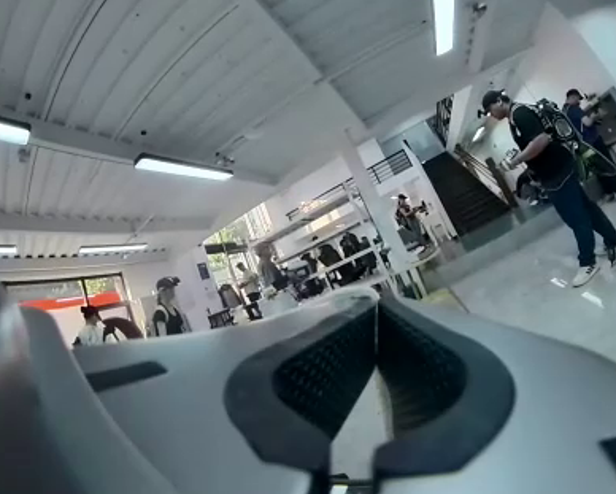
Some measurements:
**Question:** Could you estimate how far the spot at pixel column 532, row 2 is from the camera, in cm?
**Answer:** 107.2 cm

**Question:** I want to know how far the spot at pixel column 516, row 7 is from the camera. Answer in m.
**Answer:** 1.203 m

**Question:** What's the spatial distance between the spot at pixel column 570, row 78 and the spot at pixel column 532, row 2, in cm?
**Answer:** 135.4 cm

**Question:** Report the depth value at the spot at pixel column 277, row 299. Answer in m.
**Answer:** 2.450 m

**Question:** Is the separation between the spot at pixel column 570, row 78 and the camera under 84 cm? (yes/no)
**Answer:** No

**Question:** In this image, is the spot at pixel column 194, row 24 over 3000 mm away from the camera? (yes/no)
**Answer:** No

